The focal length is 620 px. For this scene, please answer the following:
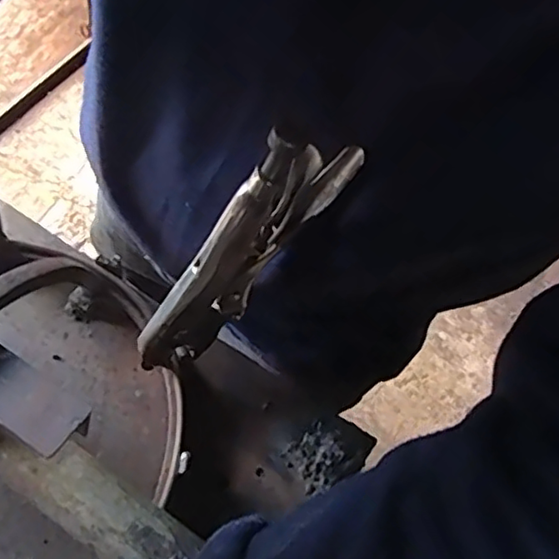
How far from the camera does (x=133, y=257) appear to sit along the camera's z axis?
680 millimetres

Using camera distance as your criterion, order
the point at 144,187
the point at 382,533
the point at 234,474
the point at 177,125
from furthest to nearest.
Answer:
the point at 234,474, the point at 144,187, the point at 177,125, the point at 382,533

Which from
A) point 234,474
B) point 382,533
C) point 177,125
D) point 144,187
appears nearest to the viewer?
point 382,533

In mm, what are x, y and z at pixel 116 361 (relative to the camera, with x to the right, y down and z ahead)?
(-96, 47, 356)

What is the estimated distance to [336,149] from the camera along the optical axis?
0.798 ft

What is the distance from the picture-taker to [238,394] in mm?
358

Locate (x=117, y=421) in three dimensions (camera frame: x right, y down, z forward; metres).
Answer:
(-0.091, 0.078, 0.344)

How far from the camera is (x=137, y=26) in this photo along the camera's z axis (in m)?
0.232

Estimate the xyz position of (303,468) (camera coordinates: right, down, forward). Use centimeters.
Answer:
(1.2, 10.2, 34.4)

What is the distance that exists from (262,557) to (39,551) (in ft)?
0.581

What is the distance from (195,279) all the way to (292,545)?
0.121m

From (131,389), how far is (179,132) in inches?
6.21

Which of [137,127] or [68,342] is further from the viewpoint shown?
[68,342]

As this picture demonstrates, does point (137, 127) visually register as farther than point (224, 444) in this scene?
No

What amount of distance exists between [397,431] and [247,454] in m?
0.950

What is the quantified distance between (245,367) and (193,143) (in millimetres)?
145

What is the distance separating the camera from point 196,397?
1.154 feet

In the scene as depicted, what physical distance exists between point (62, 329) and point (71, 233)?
1.054 m

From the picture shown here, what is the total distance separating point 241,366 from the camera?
362 millimetres

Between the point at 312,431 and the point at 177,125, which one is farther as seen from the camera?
the point at 312,431

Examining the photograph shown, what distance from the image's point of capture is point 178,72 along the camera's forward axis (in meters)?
0.247

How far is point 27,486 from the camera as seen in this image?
0.283m

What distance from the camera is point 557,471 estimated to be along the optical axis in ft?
0.586
